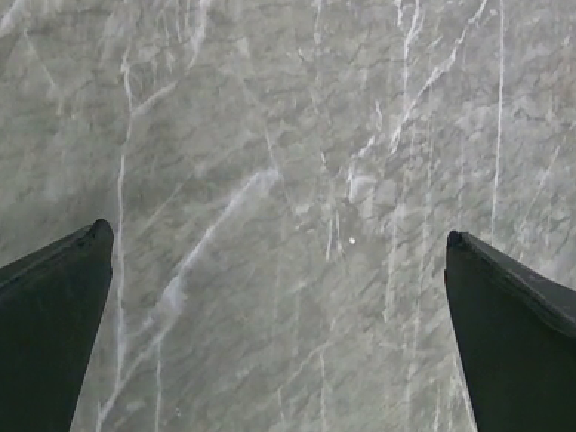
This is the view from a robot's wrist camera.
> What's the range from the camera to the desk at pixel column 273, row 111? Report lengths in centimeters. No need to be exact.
33 centimeters.
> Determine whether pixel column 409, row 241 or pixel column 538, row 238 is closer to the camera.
Pixel column 409, row 241.
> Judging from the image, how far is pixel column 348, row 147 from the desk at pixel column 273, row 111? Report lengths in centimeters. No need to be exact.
6 centimeters.
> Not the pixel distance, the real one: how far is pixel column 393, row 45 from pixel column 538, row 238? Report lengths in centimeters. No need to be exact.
21 centimeters.
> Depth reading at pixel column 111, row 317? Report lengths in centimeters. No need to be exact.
28 centimeters.
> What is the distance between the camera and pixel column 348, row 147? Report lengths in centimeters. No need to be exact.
36 centimeters.
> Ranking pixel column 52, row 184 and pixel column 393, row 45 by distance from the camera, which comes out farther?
Pixel column 393, row 45.
